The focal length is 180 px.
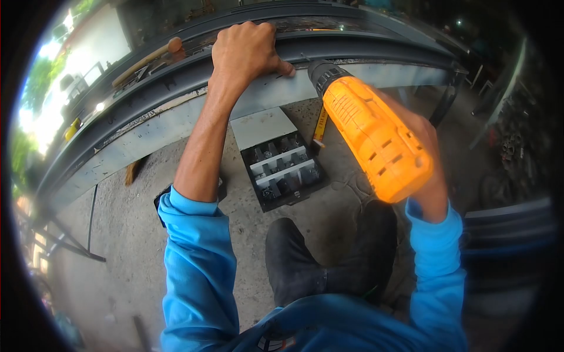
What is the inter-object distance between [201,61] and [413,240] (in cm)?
42.9

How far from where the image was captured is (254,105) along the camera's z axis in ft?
0.993

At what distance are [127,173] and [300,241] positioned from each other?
1595 mm

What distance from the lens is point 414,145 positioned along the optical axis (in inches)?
3.80

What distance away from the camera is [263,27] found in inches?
6.53

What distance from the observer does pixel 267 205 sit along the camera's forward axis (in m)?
0.890

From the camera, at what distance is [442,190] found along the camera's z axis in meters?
0.132

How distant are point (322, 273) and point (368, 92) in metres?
0.511

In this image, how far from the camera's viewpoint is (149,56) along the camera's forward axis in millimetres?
365

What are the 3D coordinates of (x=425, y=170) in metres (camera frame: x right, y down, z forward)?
(0.087, -0.002, 0.090)

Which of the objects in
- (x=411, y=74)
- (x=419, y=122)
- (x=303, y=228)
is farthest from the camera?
(x=303, y=228)

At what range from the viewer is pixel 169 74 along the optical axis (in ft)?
0.658

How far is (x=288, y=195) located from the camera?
92.8cm

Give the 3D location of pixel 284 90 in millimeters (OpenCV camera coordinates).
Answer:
(-7, -147, 299)

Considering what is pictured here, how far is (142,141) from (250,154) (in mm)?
824

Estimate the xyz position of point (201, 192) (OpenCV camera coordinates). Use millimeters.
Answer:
(-113, 25, 217)

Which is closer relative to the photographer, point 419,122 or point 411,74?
point 419,122

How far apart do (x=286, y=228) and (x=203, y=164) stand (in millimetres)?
479

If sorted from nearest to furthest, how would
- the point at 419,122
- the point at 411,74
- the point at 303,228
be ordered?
the point at 419,122 < the point at 411,74 < the point at 303,228

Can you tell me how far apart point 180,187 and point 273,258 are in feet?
1.467

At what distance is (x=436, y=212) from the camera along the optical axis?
0.462ft
